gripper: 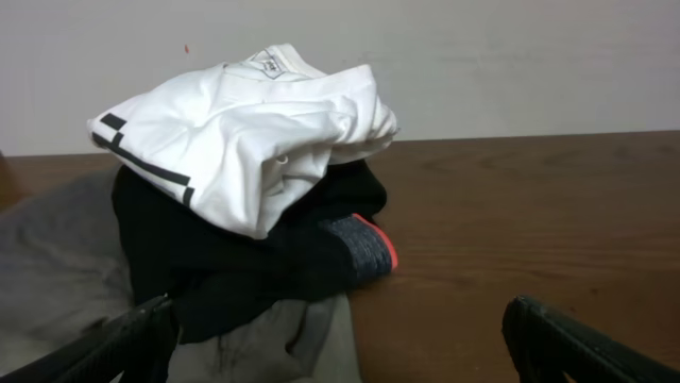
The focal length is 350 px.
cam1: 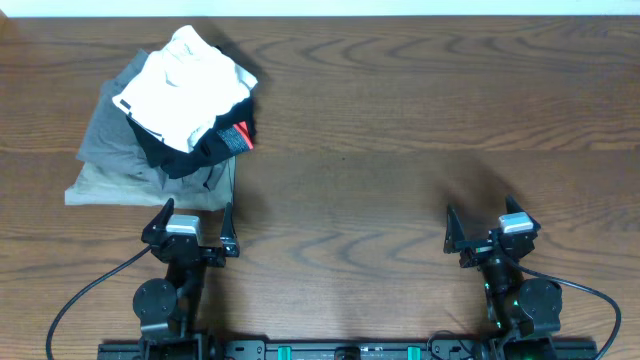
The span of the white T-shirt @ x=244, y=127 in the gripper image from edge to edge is 7 inches.
